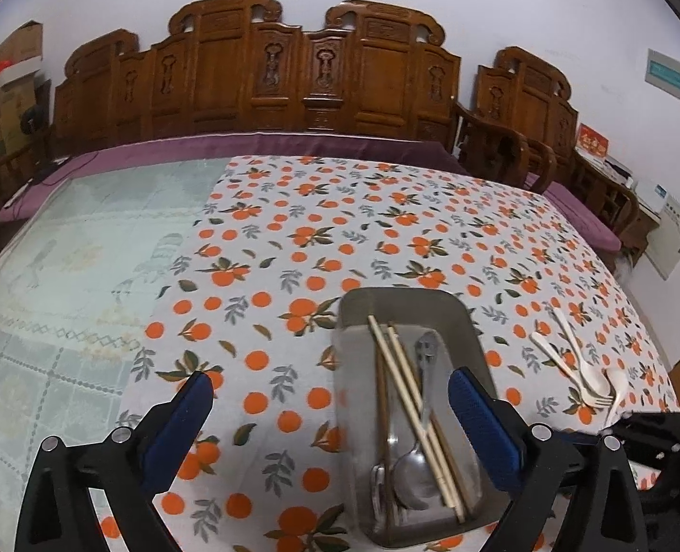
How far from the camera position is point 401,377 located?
0.815ft

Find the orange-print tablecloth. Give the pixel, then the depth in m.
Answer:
(283,250), 0.368 m

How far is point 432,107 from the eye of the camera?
1.103 m

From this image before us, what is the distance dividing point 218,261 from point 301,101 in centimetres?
101.4

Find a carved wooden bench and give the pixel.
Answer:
(255, 74)

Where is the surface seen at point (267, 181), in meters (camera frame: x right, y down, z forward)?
(-0.132, -0.174, 0.508)

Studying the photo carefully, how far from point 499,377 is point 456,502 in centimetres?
14.0

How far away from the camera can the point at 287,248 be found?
370 mm

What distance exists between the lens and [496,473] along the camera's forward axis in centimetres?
6.4

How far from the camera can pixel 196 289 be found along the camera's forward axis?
0.303 metres

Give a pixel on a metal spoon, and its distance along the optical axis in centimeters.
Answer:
[411,478], 18.4 centimeters

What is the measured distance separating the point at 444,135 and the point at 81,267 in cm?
135.9

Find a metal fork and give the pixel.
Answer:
(601, 399)

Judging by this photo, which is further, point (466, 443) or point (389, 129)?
point (389, 129)

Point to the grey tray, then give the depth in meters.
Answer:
[467, 320], 0.249 meters

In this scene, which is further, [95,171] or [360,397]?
[95,171]

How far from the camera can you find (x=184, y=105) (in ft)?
3.301

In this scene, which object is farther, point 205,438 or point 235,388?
point 235,388

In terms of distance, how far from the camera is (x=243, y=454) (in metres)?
0.188

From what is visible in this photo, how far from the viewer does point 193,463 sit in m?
0.173

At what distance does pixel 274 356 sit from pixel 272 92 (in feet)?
3.823

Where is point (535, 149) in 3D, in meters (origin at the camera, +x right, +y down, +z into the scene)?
(0.660, -0.435, 0.766)
